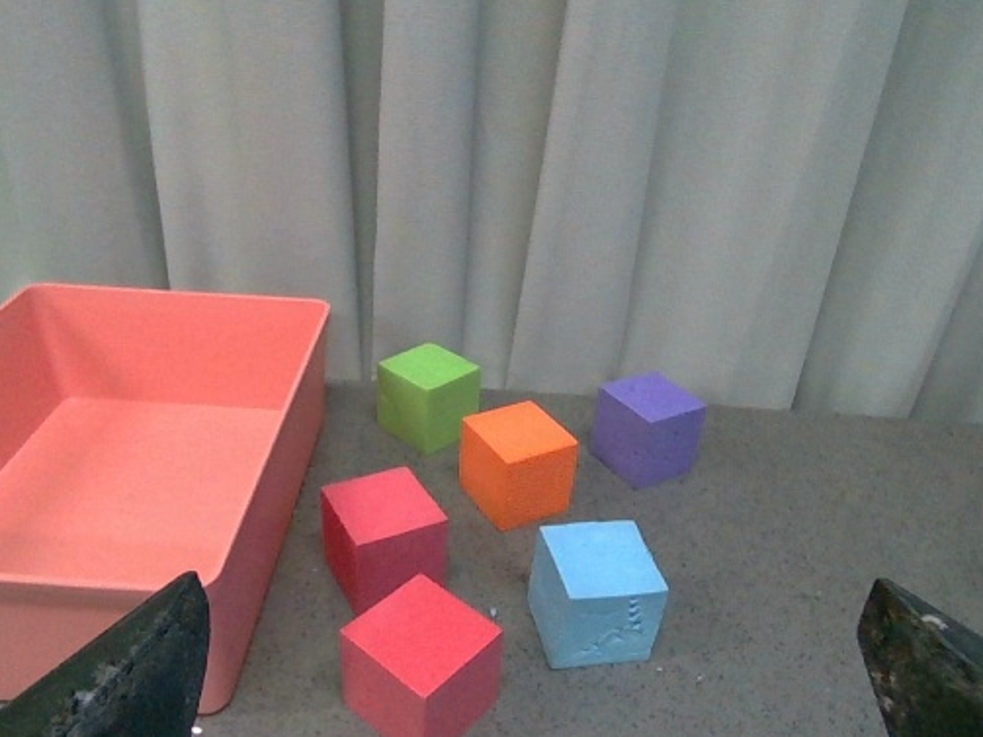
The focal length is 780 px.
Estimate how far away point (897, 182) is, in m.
0.622
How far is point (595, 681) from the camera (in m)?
0.443
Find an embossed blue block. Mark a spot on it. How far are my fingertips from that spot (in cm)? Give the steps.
Where the fingertips would meet: at (535, 602), depth ≈ 10.2 cm
Embossed blue block: at (598, 591), depth ≈ 42.2 cm
Forward = object depth - fingertip depth = 42.2 - 10.2 = 32.0 cm
Right of the fingertips ≈ 6.7 cm
Down from the fingertips ≈ 5.2 cm
Distance = sqrt(forward^2 + right^2 + down^2) = sqrt(32.0^2 + 6.7^2 + 5.2^2) = 33.1 cm
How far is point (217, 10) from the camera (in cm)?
56.0
